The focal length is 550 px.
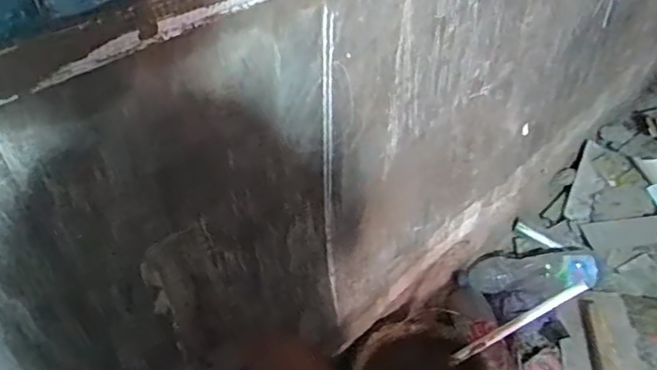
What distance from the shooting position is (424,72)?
26.71 inches

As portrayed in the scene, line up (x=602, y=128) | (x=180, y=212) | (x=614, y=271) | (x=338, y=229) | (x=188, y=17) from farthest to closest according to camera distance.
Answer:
1. (x=602, y=128)
2. (x=614, y=271)
3. (x=338, y=229)
4. (x=180, y=212)
5. (x=188, y=17)

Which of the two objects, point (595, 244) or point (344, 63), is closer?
point (344, 63)

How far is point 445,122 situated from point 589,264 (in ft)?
2.239

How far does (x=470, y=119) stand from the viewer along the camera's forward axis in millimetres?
838

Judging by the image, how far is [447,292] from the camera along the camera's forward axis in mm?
1231

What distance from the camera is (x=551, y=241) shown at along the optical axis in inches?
54.27

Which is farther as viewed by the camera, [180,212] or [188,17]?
[180,212]

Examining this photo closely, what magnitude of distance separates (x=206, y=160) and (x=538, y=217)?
1.134 meters

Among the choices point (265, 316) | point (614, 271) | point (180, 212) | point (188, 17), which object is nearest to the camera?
point (188, 17)

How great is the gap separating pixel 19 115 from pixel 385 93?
1.280 ft

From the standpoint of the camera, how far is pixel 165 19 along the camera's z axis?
14.91 inches

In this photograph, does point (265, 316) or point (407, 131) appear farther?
point (407, 131)

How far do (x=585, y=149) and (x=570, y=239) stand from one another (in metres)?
0.313

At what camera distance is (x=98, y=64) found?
361 millimetres

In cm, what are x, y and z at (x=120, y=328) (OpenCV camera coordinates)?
(-19.4, 13.4, 52.2)

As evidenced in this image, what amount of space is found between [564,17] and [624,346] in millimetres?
678

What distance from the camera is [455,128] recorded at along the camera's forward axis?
0.816m

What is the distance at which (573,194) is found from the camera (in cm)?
144.0

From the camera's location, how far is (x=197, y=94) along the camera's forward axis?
0.447 metres

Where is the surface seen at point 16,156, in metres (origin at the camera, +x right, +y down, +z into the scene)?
(-0.203, -0.019, 0.369)

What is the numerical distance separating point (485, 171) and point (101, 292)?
0.718m

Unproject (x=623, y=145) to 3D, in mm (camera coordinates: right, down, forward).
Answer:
(869, -116, 1566)
